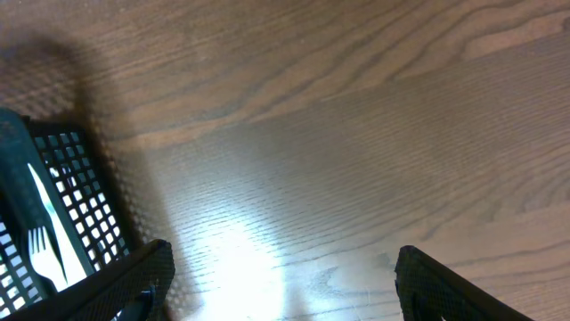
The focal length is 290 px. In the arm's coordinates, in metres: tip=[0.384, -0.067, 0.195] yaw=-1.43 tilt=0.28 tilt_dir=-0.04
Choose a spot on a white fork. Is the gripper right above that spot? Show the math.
White fork: at (46, 266)
Where the gripper would land: (273, 162)
Gap right in the picture ≈ -0.235 m
Gap up in the picture ≈ -0.108 m
Picture right, in the arm's axes = (cos(yaw), sin(yaw)) = (cos(-1.43), sin(-1.43)) = (0.140, -0.990)
Picture up, in the arm's axes = (-sin(yaw), cos(yaw)) = (0.990, 0.140)
Move = gap right × picture right + gap up × picture up = -0.235 × (0.140, -0.990) + (-0.108) × (0.990, 0.140) = (-0.140, 0.218) m
New position = tip + move = (0.384, -0.067) + (-0.140, 0.218) = (0.244, 0.151) m
Distance to move = √((-0.140)² + 0.218²) = 0.259 m
Lined up (within 0.02 m)? 0.259 ≥ 0.02, so no
